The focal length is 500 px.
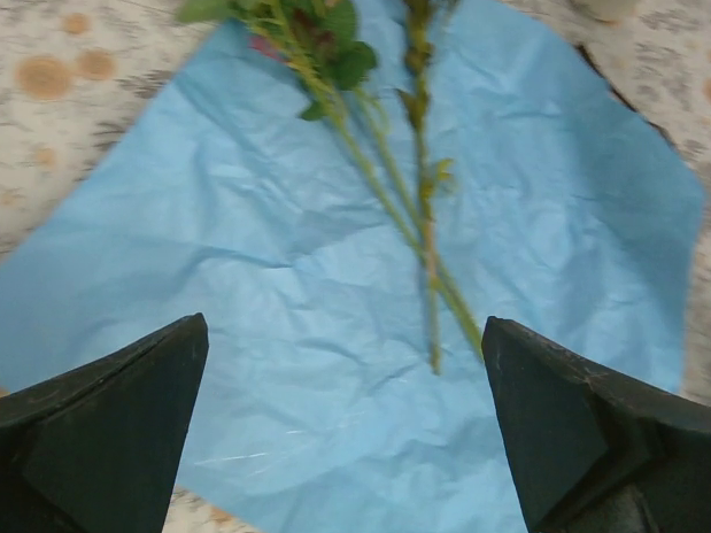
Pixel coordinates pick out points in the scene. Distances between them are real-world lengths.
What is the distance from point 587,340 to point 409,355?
176mm

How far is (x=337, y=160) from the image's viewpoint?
44.3 cm

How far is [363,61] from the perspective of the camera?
0.417 m

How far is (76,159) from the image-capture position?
381mm

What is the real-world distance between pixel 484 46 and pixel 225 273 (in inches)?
13.99

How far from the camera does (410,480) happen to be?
39.9 cm

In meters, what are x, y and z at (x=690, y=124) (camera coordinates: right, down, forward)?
(0.409, -0.173, 0.599)

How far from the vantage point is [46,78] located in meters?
0.387

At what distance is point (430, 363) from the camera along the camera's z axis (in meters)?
0.429

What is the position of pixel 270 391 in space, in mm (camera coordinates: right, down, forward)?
(-65, 96, 378)

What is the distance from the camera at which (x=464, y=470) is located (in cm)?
41.0

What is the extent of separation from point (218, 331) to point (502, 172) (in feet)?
1.013

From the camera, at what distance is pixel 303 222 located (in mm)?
418

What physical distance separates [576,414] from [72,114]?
1.392ft

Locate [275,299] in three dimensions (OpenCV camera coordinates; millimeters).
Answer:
(-64, 26, 390)

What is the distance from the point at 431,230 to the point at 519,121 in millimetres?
164

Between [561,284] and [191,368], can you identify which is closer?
[191,368]

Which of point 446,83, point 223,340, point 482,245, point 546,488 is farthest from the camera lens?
point 446,83

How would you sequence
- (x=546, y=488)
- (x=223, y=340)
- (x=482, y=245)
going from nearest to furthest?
(x=546, y=488) < (x=223, y=340) < (x=482, y=245)

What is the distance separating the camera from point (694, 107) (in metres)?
0.607

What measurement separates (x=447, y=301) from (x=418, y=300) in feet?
0.091

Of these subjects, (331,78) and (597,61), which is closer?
(331,78)
